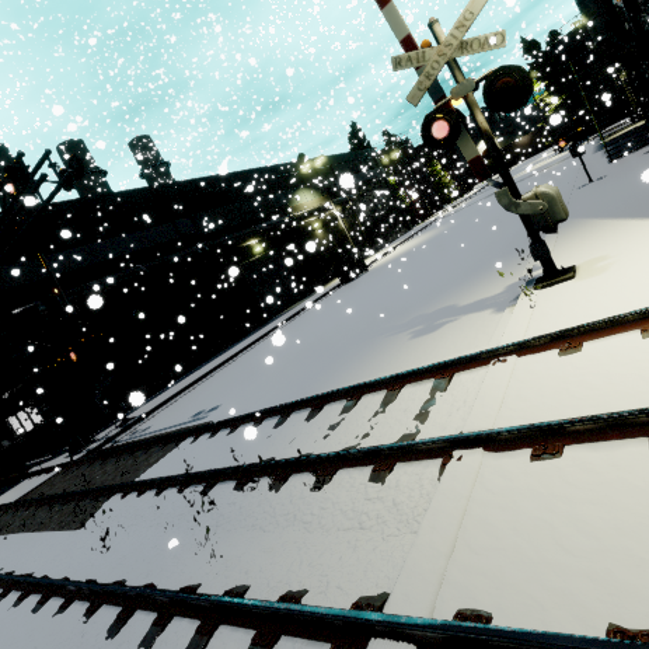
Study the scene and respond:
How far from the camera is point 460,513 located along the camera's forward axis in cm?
378

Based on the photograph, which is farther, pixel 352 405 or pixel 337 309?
pixel 337 309

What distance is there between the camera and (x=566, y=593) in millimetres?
2762

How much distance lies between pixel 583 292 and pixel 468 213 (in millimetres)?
32721

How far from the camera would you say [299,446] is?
715 cm

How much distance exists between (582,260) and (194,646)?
28.7 ft

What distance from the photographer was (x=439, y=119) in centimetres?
806

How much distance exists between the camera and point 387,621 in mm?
2954

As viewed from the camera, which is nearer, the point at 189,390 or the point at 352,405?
the point at 352,405

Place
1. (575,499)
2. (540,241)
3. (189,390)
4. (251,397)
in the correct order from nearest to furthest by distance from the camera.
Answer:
(575,499), (540,241), (251,397), (189,390)

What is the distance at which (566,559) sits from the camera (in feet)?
9.78

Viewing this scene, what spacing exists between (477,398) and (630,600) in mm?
2987

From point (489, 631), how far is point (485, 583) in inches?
21.8

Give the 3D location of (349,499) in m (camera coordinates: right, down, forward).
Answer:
(0.25, 1.87, 4.98)

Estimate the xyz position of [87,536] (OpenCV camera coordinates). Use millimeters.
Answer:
(-4403, 3879, 8341)

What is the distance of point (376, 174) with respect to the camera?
5235 cm

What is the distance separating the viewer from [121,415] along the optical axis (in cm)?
1269

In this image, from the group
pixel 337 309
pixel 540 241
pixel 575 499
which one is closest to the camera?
pixel 575 499

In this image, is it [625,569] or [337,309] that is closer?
[625,569]

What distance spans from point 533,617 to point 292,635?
1.74m

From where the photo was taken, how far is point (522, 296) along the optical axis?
8.38 meters

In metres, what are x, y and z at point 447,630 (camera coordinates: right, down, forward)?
(0.69, 1.73, 2.70)

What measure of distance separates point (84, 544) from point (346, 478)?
5481mm
